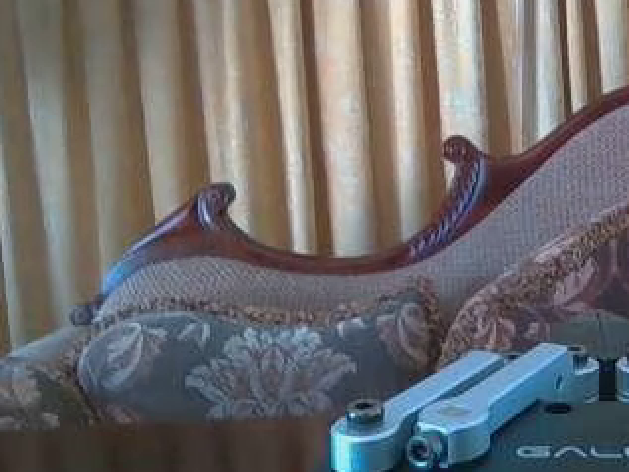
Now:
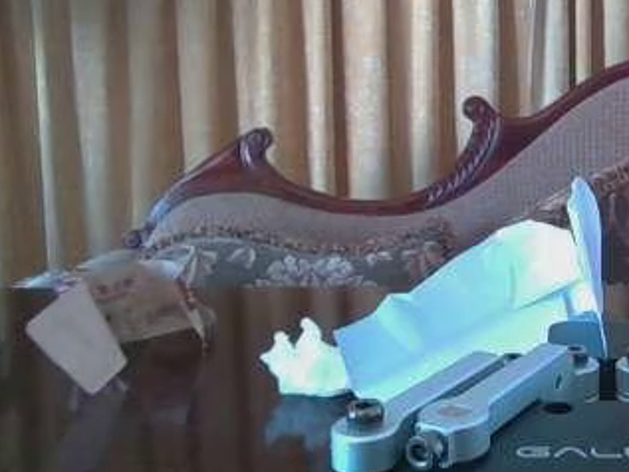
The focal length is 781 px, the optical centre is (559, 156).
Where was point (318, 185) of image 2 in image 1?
[298, 242]
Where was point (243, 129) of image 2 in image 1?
[209, 185]
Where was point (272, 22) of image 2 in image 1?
[241, 66]
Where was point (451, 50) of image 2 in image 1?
[435, 85]
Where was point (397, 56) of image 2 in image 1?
[377, 95]
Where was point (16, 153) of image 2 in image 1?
out of view
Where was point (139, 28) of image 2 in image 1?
[99, 80]
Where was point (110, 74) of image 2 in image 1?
[70, 131]
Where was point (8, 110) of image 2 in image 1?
out of view
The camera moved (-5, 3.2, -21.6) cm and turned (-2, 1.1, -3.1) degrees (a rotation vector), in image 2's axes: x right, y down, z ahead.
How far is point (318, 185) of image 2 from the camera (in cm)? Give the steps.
Same point in image 1: (298, 242)
Lens distortion: small
With the camera's turn undone = (298, 242) rotated by (2, -1.1, 3.1) degrees = (278, 200)
Parallax in x = 278 - 318 = -40 px
Pixels from centre = 278 - 559 = -281 px
Depth = (focal length * move right - pixels from centre * move ahead) / parallax = (781 * (-5) - (-281) * (-21.6)) / (-40) = (-3905 - 6069.6) / (-40) = -9974.6 / (-40) = 249.4 cm
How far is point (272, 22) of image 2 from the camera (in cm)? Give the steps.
Same point in image 1: (241, 66)
Lens distortion: small
With the camera's turn undone = (241, 66) rotated by (2, -1.1, 3.1) degrees = (228, 20)
Parallax in x = 228 - 272 = -44 px
Pixels from centre = 228 - 559 = -331 px
Depth = (focal length * move right - pixels from centre * move ahead) / parallax = (781 * (-5) - (-331) * (-21.6)) / (-44) = (-3905 - 7149.6) / (-44) = -11054.6 / (-44) = 251.2 cm
